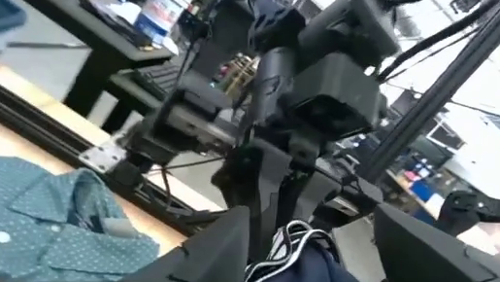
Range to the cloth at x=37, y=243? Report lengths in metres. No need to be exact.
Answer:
In camera coordinates, the cloth at x=37, y=243 has a depth of 0.34 m.
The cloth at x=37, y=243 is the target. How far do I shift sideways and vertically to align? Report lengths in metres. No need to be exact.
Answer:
To aim the arm at the cloth at x=37, y=243, jog it 0.28 m to the left and 0.15 m down.
